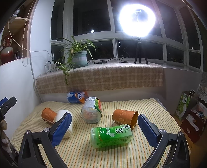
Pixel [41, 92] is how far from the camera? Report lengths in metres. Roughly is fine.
0.50
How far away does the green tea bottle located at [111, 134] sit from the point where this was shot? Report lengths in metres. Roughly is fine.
0.20
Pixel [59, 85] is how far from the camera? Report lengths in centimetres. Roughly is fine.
47
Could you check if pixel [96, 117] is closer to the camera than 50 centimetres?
yes
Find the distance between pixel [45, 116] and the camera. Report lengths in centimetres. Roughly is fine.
28
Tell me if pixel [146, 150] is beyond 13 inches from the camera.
no
